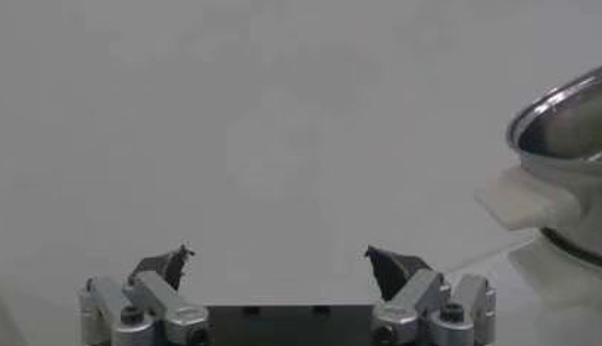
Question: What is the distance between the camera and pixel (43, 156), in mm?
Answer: 628 mm

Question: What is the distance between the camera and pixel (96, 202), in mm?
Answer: 647 mm

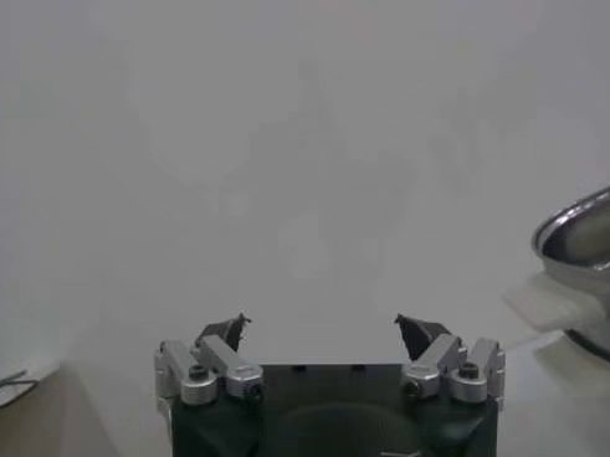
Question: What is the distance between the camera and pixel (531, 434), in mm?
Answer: 469 mm

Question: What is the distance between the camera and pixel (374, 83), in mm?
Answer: 588 mm

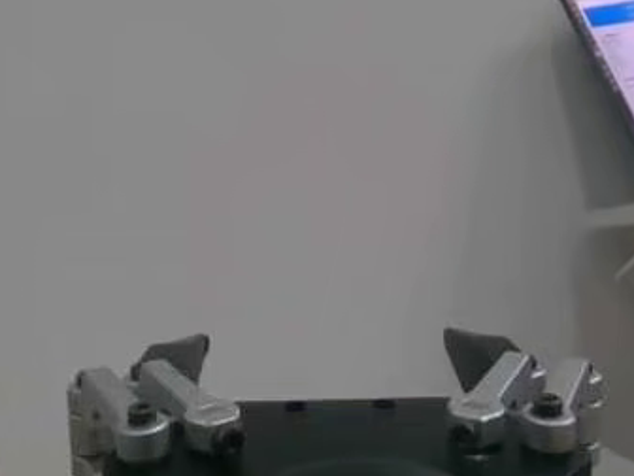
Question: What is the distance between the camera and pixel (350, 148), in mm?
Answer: 651 mm

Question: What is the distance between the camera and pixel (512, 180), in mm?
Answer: 679 mm

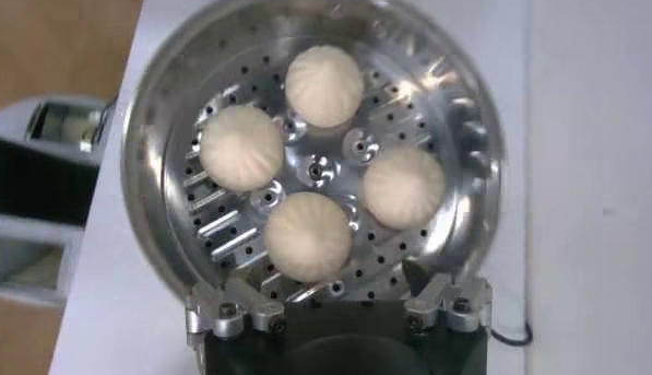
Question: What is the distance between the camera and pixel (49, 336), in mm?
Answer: 1074 mm

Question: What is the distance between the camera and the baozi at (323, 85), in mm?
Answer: 316 mm

